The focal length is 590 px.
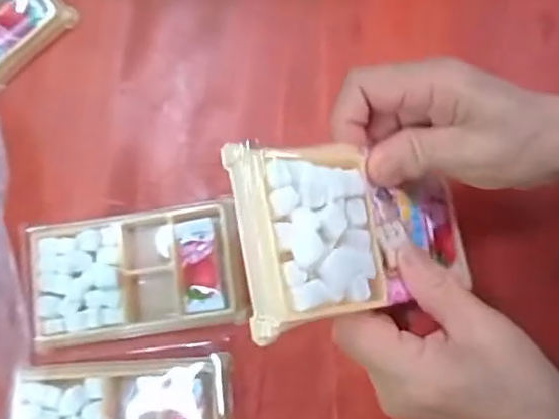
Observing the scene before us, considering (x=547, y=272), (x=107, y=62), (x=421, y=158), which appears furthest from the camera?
(x=107, y=62)

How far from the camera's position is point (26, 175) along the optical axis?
0.404 meters

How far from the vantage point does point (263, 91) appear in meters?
0.392

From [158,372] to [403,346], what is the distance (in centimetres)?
17.6

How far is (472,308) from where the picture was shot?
25.1 centimetres

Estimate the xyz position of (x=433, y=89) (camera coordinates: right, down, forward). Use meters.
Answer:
(0.067, -0.052, 0.253)

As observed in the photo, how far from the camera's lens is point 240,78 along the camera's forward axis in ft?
1.288

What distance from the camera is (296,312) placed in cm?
22.5

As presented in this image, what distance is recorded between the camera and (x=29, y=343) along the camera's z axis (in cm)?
35.9

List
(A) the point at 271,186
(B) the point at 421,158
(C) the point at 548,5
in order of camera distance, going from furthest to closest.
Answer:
(C) the point at 548,5 > (B) the point at 421,158 > (A) the point at 271,186

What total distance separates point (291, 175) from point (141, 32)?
0.228 m

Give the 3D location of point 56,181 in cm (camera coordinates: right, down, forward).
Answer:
(-14.8, -1.8, 40.0)

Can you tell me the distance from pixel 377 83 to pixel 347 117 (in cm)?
2.0

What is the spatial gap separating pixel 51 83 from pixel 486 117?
0.982 feet

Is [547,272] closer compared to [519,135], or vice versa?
[519,135]

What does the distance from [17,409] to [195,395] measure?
0.110 metres

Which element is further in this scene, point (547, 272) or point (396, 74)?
point (547, 272)

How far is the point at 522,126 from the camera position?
24.9 cm

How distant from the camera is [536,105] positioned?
25.2 cm

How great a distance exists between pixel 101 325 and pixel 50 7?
0.220 metres

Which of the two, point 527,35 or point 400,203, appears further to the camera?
point 527,35

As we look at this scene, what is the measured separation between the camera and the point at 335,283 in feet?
0.787

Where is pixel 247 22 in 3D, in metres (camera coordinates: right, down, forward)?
(-0.022, -0.127, 0.400)
